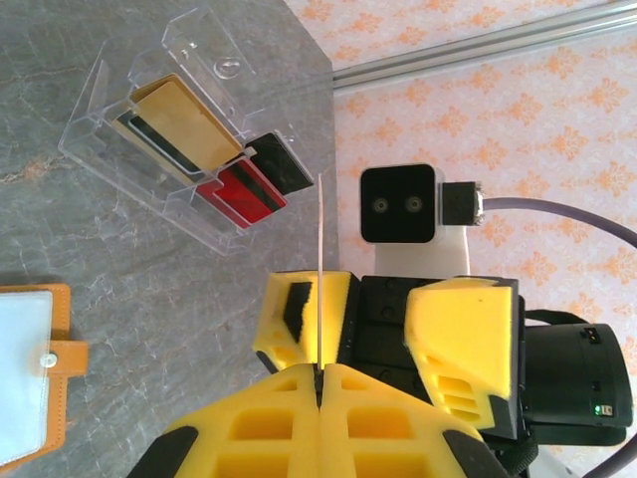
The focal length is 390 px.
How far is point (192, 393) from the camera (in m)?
0.37
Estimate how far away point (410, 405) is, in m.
0.07
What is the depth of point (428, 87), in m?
0.76
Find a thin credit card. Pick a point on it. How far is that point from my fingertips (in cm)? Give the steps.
Where the fingertips would meet: at (318, 384), depth ≈ 9.4 cm
Thin credit card: at (275, 159), depth ≈ 36.1 cm
Ahead = object depth - fingertip depth = 36.1 - 9.4 = 26.7 cm
Right of the fingertips ≈ -3.7 cm
Down from the fingertips ≈ -10.8 cm
Straight-line distance = sqrt(ahead^2 + right^2 + down^2) = sqrt(26.7^2 + (-3.7)^2 + (-10.8)^2) = 29.0 cm
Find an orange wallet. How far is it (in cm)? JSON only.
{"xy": [72, 363], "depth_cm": 24.6}
